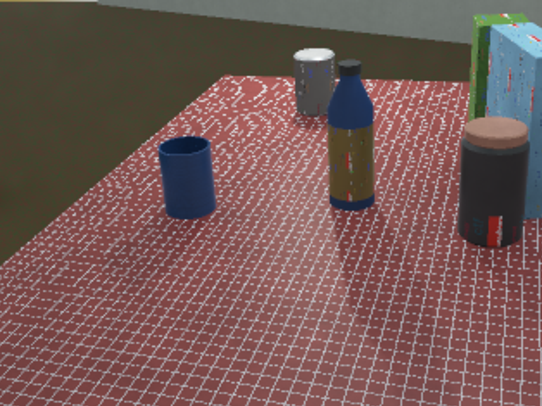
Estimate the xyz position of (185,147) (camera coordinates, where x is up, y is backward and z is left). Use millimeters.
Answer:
(79, -1069, 122)

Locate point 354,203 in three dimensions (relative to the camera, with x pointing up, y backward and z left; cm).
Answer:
(0.1, -103.2, -11.3)

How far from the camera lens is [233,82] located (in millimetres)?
1606

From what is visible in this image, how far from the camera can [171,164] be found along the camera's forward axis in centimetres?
100.9

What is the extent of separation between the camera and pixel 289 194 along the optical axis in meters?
1.095

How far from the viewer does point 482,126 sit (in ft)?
2.940

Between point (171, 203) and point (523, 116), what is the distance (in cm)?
47.1

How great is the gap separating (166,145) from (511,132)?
457 millimetres

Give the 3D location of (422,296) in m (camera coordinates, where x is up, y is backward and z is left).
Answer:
(-0.102, -0.845, -0.165)

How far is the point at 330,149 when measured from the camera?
1017 millimetres

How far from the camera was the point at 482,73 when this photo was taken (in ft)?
3.636

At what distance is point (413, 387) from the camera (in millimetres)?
713

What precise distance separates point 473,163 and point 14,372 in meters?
0.554

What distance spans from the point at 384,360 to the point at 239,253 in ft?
0.873

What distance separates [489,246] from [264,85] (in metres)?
0.763

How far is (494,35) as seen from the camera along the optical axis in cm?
103.5

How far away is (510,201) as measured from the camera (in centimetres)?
89.6
